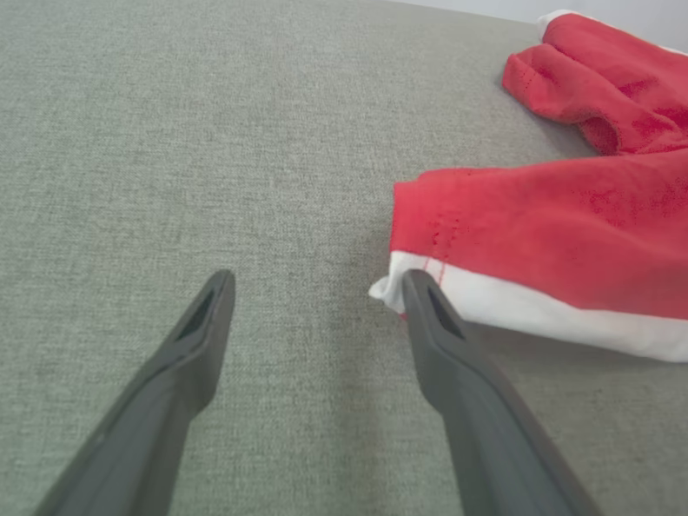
Question: Is the spot at pixel <502, 89> or the spot at pixel <672, 487> the nearer one? Answer in a sentence.
Answer: Depth-wise, of the spot at pixel <502, 89> and the spot at pixel <672, 487>, the nearer is the spot at pixel <672, 487>.

Question: How much greater is the camera distance to the spot at pixel <266, 102> than to the spot at pixel <115, 300> in centimeters? Roughly is fine. Answer in a sentence.
Answer: From the camera, the spot at pixel <266, 102> is more distant than the spot at pixel <115, 300> by 8 cm.

Question: How far away does the spot at pixel <565, 51> sit from the point where this was shot in centimeters? Roughly is fine. Answer in a sentence.
Answer: The spot at pixel <565, 51> appears at a camera distance of 26 cm.

Question: What's the camera depth reading for the spot at pixel <197, 56> in centimeters? Roughly is fine. Answer in a sentence.
Answer: The estimated depth of the spot at pixel <197, 56> from the camera is 22 cm.

